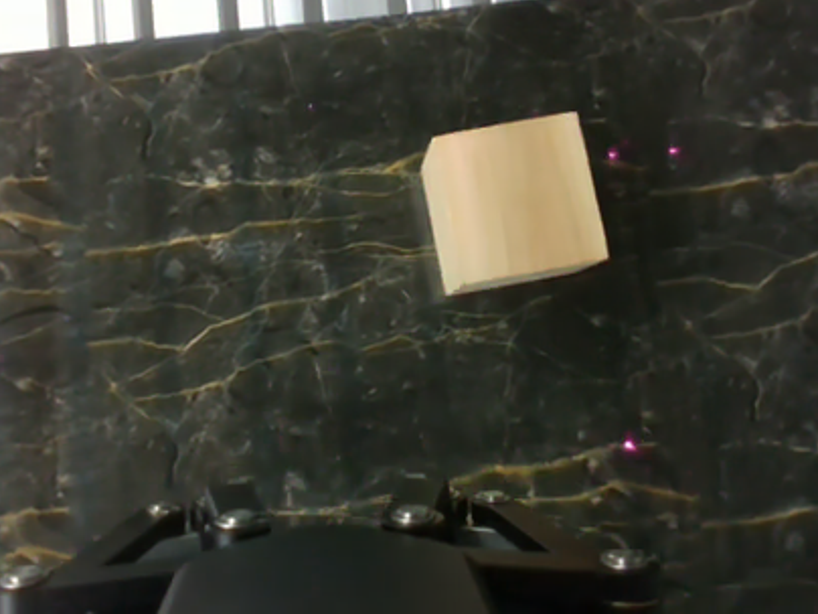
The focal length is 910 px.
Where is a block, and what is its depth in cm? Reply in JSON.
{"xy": [519, 232], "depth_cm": 35.7}
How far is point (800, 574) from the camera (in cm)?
39.3
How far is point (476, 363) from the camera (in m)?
0.405
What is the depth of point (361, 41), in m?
0.425
